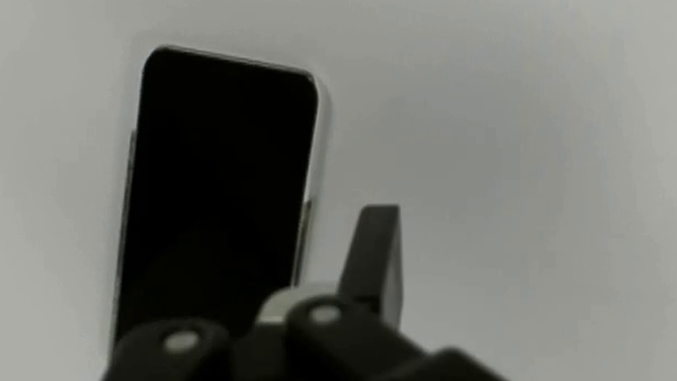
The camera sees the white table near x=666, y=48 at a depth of 0.312 m.
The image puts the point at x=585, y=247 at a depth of 0.337 m.
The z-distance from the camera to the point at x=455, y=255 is 0.347 m.
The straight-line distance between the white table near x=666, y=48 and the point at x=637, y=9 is 0.020 m.
